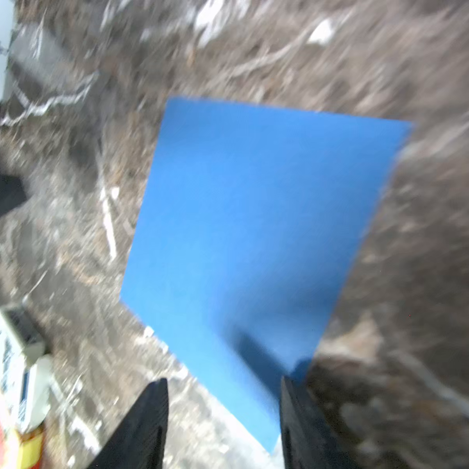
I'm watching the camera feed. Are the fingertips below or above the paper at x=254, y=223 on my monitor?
Below.
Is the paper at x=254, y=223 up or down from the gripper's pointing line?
Up.
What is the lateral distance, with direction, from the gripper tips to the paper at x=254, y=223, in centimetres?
1.3 centimetres right.
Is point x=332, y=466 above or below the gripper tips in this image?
Below.
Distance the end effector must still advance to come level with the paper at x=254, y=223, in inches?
Around 1.6 inches.
